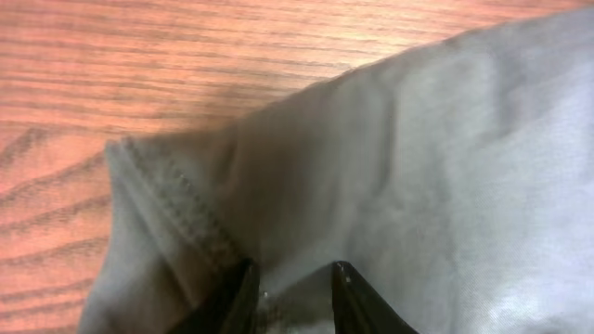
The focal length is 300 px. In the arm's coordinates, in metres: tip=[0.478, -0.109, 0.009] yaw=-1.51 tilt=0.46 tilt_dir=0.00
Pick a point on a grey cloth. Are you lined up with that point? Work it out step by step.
Grey cloth: pixel (411, 172)
Spot straight below the gripper: (294, 262)
Gap right in the image: about 0.042 m
Gap up in the image: about 0.033 m
Image right, in the arm's axes = (cos(yaw), sin(yaw)) = (cos(-1.51), sin(-1.51)) = (0.061, -0.998)
Image up, in the arm's axes = (-sin(yaw), cos(yaw)) = (0.998, 0.061)
Move = gap right * image right + gap up * image up = 0.042 * (0.061, -0.998) + 0.033 * (0.998, 0.061) = (0.035, -0.040) m
New position = tip + move = (0.478, -0.109) + (0.035, -0.040) = (0.513, -0.149) m
Length of the move = sqrt(0.035^2 + (-0.040)^2) = 0.053 m
Lined up (within 0.02 m)? 0.053 >= 0.02, so no
